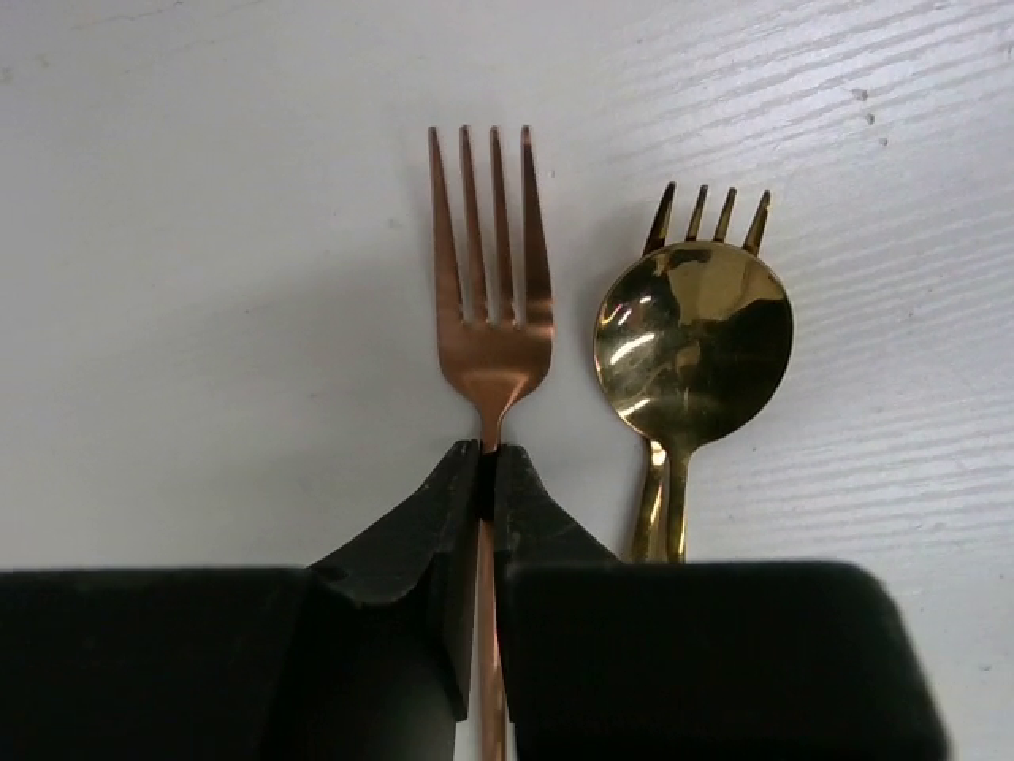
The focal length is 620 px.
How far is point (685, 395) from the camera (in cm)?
13.2
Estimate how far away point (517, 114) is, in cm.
12.9
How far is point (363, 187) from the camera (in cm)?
13.7
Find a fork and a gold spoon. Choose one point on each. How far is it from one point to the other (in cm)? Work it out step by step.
Fork: pixel (495, 352), depth ≈ 13.9 cm
Gold spoon: pixel (694, 321), depth ≈ 12.5 cm
Offset in the image plane ≈ 4.1 cm
Depth offset = 13.9 − 12.5 = 1.4 cm
Straight-line distance = √(offset in the image plane² + depth offset²) = √(4.1² + 1.4²) = 4.3 cm
